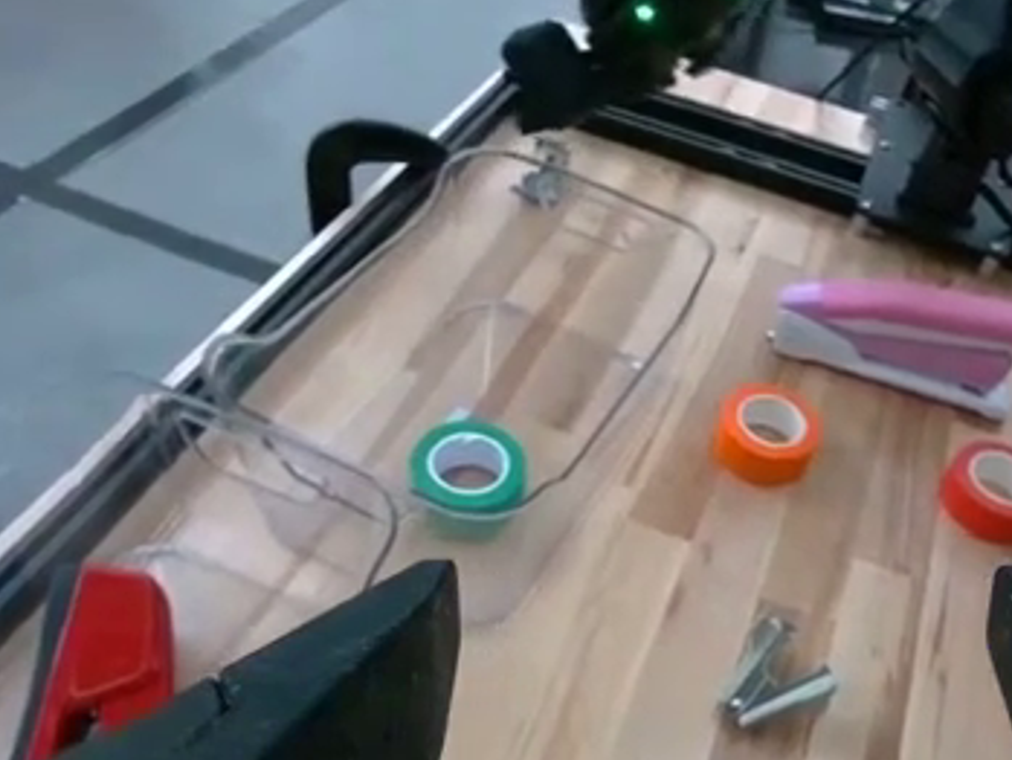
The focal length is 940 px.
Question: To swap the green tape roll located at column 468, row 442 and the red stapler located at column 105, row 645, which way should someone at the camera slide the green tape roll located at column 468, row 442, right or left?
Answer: left

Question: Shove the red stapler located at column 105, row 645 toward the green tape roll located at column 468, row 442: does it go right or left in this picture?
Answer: right

